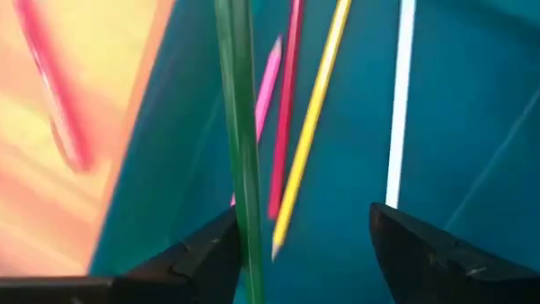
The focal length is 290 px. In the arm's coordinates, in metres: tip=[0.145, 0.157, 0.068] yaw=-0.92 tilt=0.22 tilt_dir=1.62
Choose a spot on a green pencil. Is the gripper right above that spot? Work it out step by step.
Green pencil: at (245, 216)
Spot straight below the gripper: (319, 164)
Offset right in the image ~ -0.017 m
Offset up in the image ~ 0.007 m (measured parallel to the ground, though from here the point appears below the landing spot)
Image right, in the arm's axes = (cos(yaw), sin(yaw)) = (cos(-0.92), sin(-0.92)) = (0.606, -0.796)
Image up, in the arm's axes = (-sin(yaw), cos(yaw)) = (0.796, 0.606)
Move = offset right * image right + offset up * image up = -0.017 * (0.606, -0.796) + 0.007 * (0.796, 0.606) = (-0.005, 0.018) m
Goal = tip + move = (0.145, 0.157) + (-0.005, 0.018) = (0.140, 0.175) m
Length of the move = sqrt((-0.005)**2 + 0.018**2) = 0.019 m
Lined up (within 0.02 m)? 0.019 < 0.02, so yes
